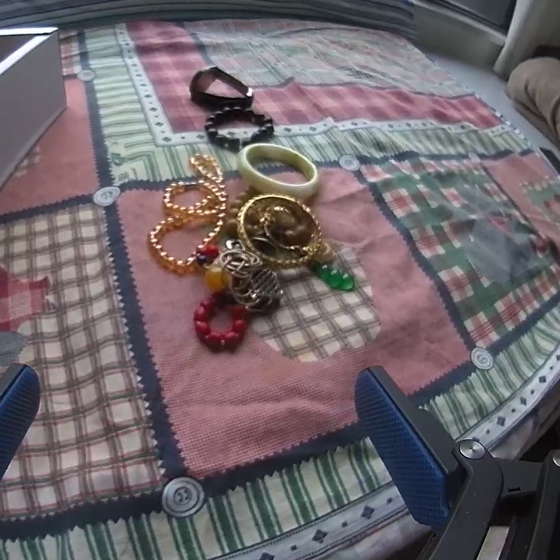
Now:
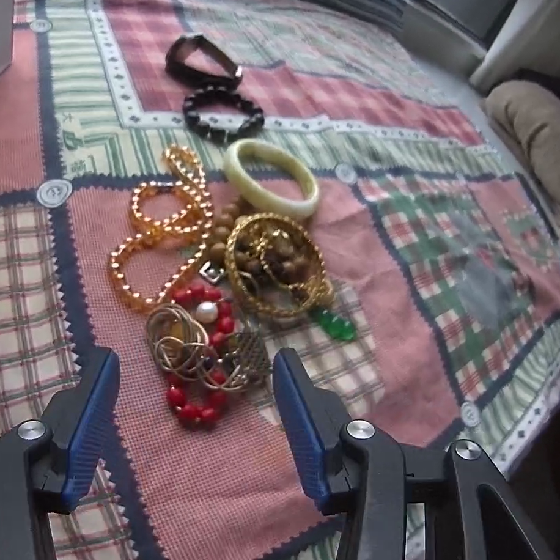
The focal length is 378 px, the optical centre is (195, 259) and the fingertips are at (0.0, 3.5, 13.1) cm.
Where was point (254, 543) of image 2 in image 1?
[257, 445]
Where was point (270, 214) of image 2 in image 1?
[272, 195]
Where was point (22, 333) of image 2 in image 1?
[83, 287]
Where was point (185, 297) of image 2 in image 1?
[204, 256]
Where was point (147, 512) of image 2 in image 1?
[168, 411]
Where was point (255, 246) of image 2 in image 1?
[260, 219]
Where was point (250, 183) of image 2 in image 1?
[255, 174]
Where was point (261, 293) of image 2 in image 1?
[267, 253]
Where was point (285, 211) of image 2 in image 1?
[285, 192]
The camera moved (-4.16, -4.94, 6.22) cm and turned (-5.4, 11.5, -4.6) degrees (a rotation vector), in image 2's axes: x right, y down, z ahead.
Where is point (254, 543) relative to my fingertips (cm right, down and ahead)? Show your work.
Same point in image 1: (257, 445)
Lens distortion: too large to triangulate
Estimated depth: about 14.3 cm
Right of the camera: about 2.9 cm
Down from the camera: about 13.7 cm
Offset = (right, down, depth) - fingertips = (2.9, 13.7, 14.3) - (0.0, 3.5, 13.1) = (2.9, 10.2, 1.2) cm
Between the fingers? no
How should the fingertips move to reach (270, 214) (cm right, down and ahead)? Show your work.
Same point in image 1: (272, 195)
Lens distortion: small
Without the rotation = (272, 195) rotated by (5.4, -11.5, 4.6) degrees = (202, 163)
Disparity in x = 202 - 270 = -68 px
Pixels from centre = 202 - 195 = 7 px
Depth = (focal length * move right - pixels from centre * move ahead) / disparity = (378 * (-4.16) - 7 * 6.22) / (-68) = (-1572.48 - 43.54) / (-68) = -1616.02 / (-68) = 23.8 cm
Right of the camera = (x - centre x) * depth / focal length = (270 - 195) * 23.8 / 378 = 4.7 cm
Down from the camera = (y - centre y) * depth / focal length = (214 - 259) * 23.8 / 378 = -2.8 cm
Offset = (right, down, depth) - fingertips = (4.7, -2.8, 23.8) - (0.0, 3.5, 13.1) = (4.7, -6.3, 10.7) cm
Between the fingers? no
